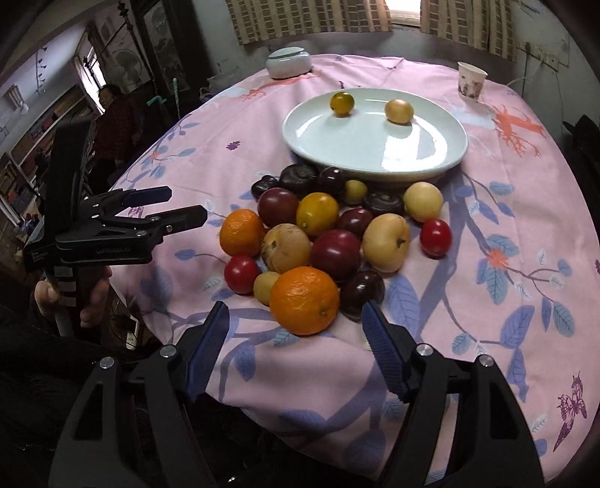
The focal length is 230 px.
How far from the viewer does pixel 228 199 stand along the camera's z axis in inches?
10.55

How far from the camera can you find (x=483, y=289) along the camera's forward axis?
144mm

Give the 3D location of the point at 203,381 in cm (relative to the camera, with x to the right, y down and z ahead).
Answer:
(-3.7, 5.3, 7.4)

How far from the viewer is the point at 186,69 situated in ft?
3.858

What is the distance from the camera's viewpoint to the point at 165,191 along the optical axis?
23.4 cm

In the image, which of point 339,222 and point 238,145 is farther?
point 238,145

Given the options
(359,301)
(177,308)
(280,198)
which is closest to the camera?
(359,301)

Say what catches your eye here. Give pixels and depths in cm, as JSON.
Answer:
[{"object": "plate", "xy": [375, 149], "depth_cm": 26.2}]

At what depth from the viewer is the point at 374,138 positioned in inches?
10.86

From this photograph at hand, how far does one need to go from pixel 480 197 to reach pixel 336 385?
244mm

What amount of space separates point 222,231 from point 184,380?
0.477 ft

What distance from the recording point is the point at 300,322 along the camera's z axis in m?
0.134

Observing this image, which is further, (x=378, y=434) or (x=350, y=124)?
(x=350, y=124)

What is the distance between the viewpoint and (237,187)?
28.0cm

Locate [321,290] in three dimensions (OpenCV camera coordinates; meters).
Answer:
(0.015, 0.027, 0.139)

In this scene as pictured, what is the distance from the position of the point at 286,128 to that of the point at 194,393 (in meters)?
0.304

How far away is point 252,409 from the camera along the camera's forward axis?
123 mm

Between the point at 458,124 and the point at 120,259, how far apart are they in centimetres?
39.8
